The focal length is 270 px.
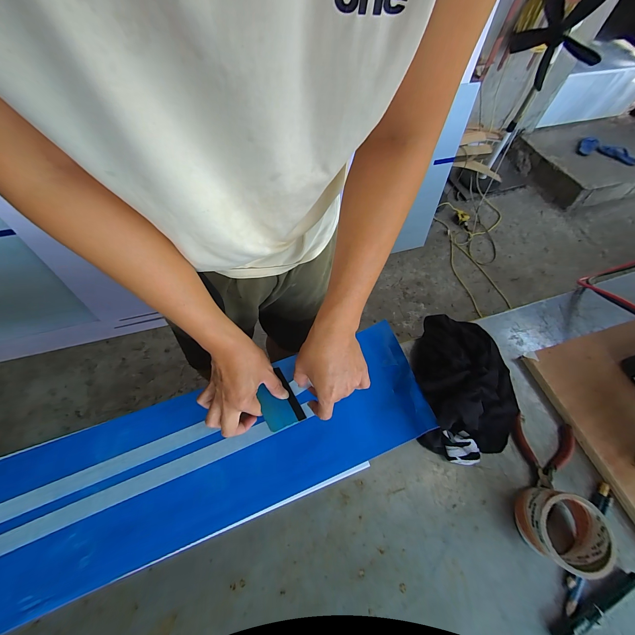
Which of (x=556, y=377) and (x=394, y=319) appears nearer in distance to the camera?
(x=556, y=377)

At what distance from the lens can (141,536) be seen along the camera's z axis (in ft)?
1.200

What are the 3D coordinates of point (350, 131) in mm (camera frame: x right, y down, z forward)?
(28, -156, 229)

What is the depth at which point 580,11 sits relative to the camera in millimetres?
1081

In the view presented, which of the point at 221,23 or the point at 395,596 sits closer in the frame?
the point at 221,23

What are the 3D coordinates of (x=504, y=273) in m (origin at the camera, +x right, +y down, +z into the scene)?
(1.076, -0.256, 1.576)

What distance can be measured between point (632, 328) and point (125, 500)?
88.0 cm

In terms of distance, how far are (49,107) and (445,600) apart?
0.605m

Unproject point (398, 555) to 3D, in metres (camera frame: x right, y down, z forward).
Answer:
(0.108, 0.314, 0.362)

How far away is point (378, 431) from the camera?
43.1cm

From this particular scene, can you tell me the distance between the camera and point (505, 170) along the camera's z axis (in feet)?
6.386

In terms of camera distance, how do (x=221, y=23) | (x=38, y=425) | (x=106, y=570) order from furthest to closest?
(x=38, y=425), (x=106, y=570), (x=221, y=23)

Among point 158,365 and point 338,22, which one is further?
point 158,365

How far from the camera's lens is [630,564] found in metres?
0.361

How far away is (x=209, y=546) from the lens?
0.364 m

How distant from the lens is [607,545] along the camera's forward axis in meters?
0.335

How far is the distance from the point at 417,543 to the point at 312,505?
0.148 meters

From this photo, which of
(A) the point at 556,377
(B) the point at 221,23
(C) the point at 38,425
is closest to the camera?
(B) the point at 221,23

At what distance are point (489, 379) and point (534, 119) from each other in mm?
2344

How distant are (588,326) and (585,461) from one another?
0.903ft

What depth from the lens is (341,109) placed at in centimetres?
21.2

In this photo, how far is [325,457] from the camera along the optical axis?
421 millimetres

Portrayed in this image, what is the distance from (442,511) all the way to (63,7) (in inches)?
23.07
